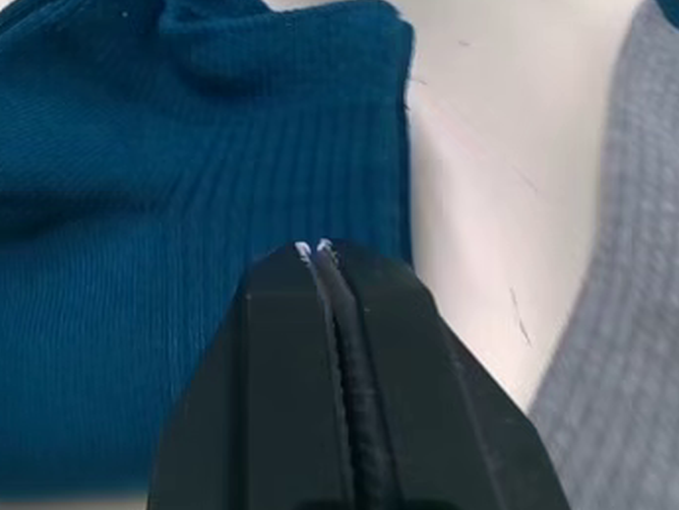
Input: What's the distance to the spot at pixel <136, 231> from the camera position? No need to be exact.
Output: 14 cm
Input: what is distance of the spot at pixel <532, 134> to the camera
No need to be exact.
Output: 18 cm
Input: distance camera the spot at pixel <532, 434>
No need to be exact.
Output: 7 cm
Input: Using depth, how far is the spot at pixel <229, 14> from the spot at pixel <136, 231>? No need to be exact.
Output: 5 cm
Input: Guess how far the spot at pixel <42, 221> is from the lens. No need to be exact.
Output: 14 cm
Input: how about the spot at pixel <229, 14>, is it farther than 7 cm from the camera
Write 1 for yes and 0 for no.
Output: 1
